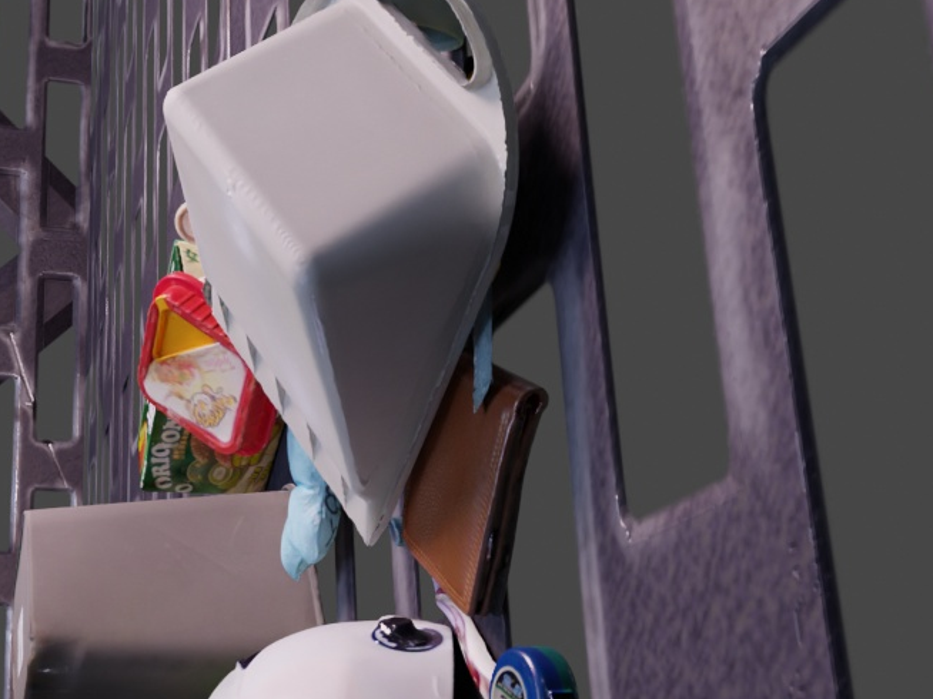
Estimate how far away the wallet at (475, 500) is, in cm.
67.7
